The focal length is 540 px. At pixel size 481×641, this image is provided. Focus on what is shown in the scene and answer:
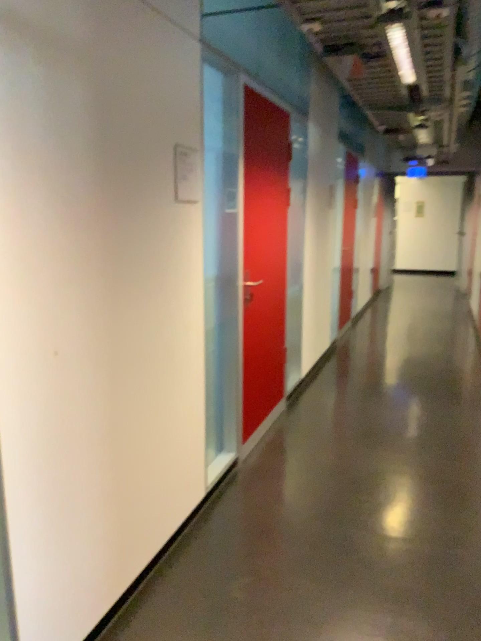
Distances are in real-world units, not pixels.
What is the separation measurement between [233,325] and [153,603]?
59.1 inches

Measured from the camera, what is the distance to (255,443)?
134 inches

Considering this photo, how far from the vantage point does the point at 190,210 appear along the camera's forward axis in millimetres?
2258

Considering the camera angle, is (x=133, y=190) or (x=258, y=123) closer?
(x=133, y=190)

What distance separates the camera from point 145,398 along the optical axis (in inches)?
78.3

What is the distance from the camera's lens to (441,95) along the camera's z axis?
4.21 metres

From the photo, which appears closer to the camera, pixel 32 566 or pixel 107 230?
pixel 32 566

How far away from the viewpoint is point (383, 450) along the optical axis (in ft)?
10.9

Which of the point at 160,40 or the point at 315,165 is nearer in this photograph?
the point at 160,40

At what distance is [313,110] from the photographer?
3.73 m

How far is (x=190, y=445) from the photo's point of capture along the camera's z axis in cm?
244

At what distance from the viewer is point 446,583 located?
7.03ft

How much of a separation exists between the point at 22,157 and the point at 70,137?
0.74 feet

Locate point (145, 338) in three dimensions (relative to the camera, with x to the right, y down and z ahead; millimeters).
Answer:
(-342, 89, 1963)

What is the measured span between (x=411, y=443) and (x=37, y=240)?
2.79m

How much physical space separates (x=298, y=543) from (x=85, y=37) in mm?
2121

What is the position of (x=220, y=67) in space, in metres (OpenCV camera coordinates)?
(-0.10, -1.28, 2.80)

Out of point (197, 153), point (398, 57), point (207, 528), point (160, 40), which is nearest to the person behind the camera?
point (160, 40)

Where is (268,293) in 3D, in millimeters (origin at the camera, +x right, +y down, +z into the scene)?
(167, -120, 3158)

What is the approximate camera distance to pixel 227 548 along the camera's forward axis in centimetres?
235

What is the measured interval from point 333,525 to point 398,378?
99.3 inches

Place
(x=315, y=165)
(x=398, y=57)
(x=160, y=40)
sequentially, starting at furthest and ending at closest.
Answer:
(x=315, y=165)
(x=398, y=57)
(x=160, y=40)

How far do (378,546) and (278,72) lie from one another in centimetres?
333
